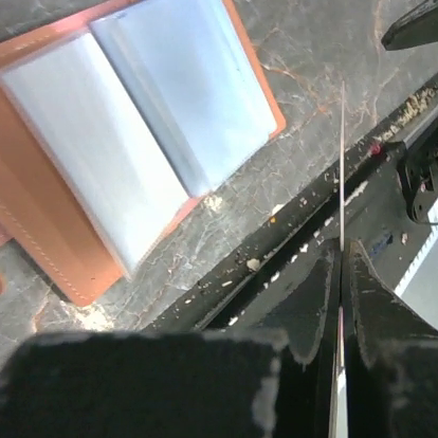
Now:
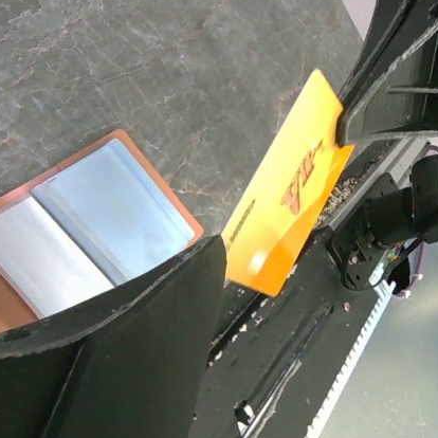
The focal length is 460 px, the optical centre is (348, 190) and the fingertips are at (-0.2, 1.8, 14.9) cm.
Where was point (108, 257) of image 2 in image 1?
[178, 143]
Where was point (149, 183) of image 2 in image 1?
[236, 47]
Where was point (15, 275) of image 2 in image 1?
[62, 149]
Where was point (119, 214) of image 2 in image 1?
[197, 84]
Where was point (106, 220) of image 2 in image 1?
[181, 91]
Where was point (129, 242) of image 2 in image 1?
[204, 127]
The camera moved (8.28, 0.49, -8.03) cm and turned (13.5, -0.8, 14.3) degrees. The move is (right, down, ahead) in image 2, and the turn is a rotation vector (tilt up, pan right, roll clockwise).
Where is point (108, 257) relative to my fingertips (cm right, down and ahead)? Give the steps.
Same point in image 1: (178, 143)
Lens distortion: small
Corrected for the turn = (178, 143) rotated by (-13.5, 0.8, -14.3) degrees = (190, 294)
Shift in x = 190 - 108 = 82 px
Pixels from centre = 190 - 348 = -158 px
Depth = (focal length × move right - pixels from centre × move ahead) / shift = (460 × 8.28 - (-158) × (-8.03)) / 82 = (3808.8 - 1268.74) / 82 = 2540.06 / 82 = 31.0 cm
Right of the camera ≈ -16.3 cm
Down from the camera ≈ 4.6 cm
From the fingertips = (right, down, depth) - fingertips = (-16.3, 4.6, 31.0) - (-0.2, 1.8, 14.9) = (-16.1, 2.8, 16.1) cm
Is that point where the fingertips would close? no
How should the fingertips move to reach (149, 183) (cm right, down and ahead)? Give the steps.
Same point in image 1: (236, 47)
Lens distortion: small
Corrected for the turn = (236, 47) rotated by (-13.5, 0.8, -14.3) degrees = (229, 188)
Shift in x = 229 - 149 = 80 px
Pixels from centre = 229 - 348 = -119 px
Depth = (focal length × move right - pixels from centre × move ahead) / shift = (460 × 8.28 - (-119) × (-8.03)) / 80 = (3808.8 - 955.57) / 80 = 2853.23 / 80 = 35.7 cm
Right of the camera = (x - centre x) × depth / focal length = (149 - 348) × 35.7 / 460 = -15.4 cm
Down from the camera = (y - centre y) × depth / focal length = (183 - 190) × 35.7 / 460 = -0.5 cm
From the fingertips = (right, down, depth) - fingertips = (-15.4, -0.5, 35.7) - (-0.2, 1.8, 14.9) = (-15.2, -2.3, 20.8) cm
Is that point where the fingertips would close? no
